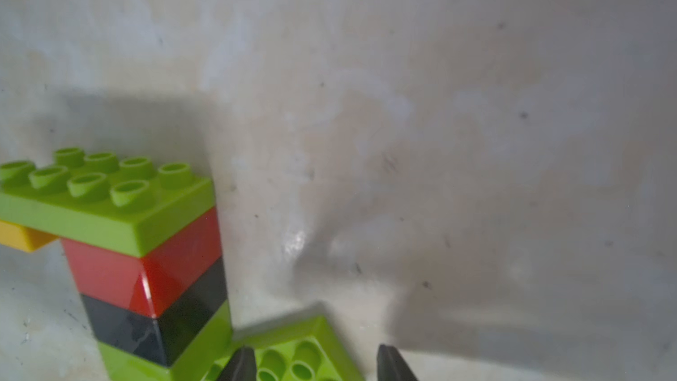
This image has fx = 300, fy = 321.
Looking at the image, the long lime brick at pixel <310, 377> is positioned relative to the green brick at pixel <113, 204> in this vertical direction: down.
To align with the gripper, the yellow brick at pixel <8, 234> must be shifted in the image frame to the right.
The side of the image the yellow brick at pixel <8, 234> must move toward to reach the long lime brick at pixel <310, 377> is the right.
